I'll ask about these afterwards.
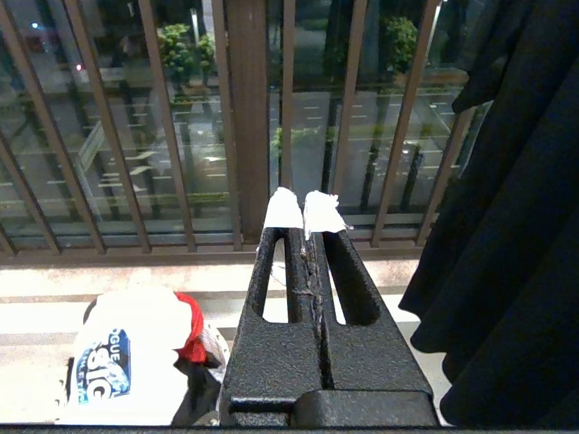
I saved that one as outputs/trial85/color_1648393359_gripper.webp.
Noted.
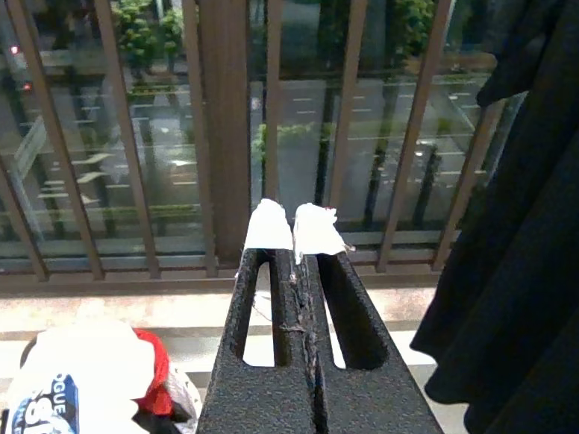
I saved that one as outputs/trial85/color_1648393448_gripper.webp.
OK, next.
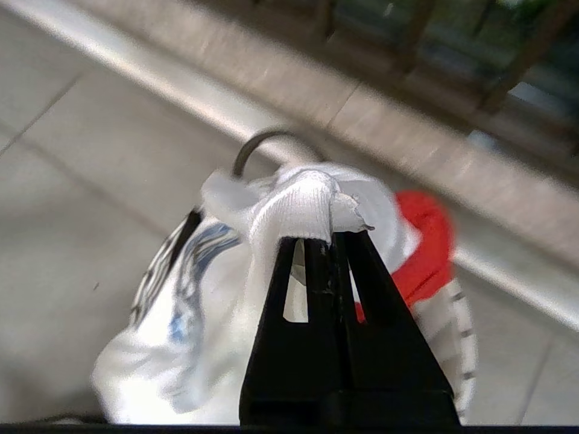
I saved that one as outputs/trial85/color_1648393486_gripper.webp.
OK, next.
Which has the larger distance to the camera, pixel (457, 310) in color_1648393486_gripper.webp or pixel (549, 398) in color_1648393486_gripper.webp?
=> pixel (549, 398) in color_1648393486_gripper.webp
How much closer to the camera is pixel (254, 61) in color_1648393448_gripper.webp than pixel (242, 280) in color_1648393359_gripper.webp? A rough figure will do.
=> 29 cm
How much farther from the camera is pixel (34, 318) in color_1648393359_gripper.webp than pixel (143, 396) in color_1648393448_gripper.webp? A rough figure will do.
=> 38 cm
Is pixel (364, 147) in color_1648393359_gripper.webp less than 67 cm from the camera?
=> no
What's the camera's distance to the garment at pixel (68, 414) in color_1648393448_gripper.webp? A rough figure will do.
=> roughly 73 cm
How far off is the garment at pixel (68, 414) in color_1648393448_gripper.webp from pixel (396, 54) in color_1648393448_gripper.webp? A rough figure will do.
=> roughly 77 cm
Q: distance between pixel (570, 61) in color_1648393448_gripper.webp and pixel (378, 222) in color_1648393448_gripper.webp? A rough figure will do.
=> roughly 65 cm
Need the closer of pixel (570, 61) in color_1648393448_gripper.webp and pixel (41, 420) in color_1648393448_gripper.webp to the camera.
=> pixel (570, 61) in color_1648393448_gripper.webp
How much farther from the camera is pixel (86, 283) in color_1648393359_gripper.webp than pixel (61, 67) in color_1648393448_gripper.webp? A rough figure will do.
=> 29 cm
